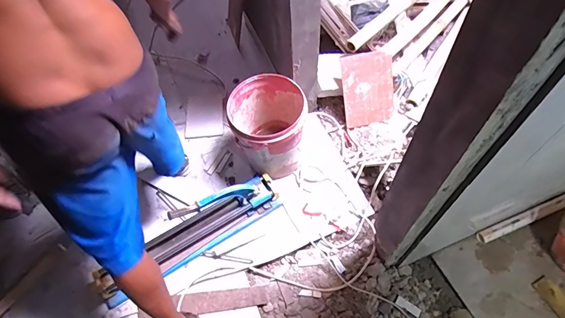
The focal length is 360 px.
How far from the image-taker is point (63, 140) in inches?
31.48

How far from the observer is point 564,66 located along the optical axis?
52.1 centimetres

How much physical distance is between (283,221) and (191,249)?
403mm

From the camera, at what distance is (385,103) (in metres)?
1.803

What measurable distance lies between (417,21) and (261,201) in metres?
1.348

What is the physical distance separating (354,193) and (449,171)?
87.3cm

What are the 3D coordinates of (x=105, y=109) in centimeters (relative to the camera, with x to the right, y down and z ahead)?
(-40.9, -11.3, 84.2)

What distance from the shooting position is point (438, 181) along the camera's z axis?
786mm

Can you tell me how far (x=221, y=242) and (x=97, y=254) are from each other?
597mm

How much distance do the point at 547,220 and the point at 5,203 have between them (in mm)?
1916

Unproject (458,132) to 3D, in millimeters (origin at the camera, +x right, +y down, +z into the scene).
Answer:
(326, -49, 675)

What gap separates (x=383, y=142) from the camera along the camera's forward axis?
5.935ft

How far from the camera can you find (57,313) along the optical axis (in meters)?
1.492

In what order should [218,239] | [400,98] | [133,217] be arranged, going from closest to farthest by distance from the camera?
1. [133,217]
2. [218,239]
3. [400,98]

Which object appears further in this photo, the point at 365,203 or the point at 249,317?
the point at 365,203

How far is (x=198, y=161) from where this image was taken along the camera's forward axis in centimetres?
177.0

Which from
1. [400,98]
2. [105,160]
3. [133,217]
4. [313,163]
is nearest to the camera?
[105,160]

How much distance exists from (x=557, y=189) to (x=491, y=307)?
586 millimetres

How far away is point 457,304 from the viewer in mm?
1431

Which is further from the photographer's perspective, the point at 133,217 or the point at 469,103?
the point at 133,217

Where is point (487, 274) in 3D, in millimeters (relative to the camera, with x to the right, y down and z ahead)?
(823, 464, 1467)

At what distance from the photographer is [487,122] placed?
1.972ft

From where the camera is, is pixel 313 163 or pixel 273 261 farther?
pixel 313 163
